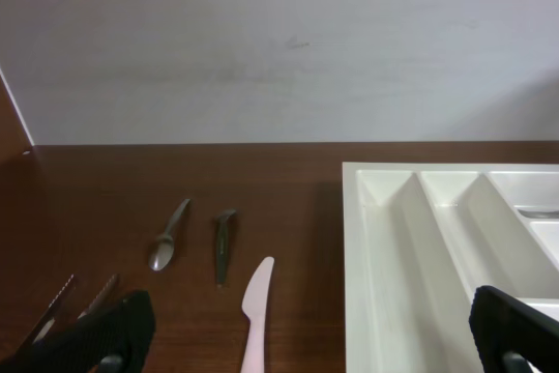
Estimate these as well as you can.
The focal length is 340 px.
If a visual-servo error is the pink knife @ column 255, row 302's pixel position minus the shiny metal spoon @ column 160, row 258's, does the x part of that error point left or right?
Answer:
right
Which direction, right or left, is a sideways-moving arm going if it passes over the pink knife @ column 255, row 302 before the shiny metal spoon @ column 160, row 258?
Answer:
left
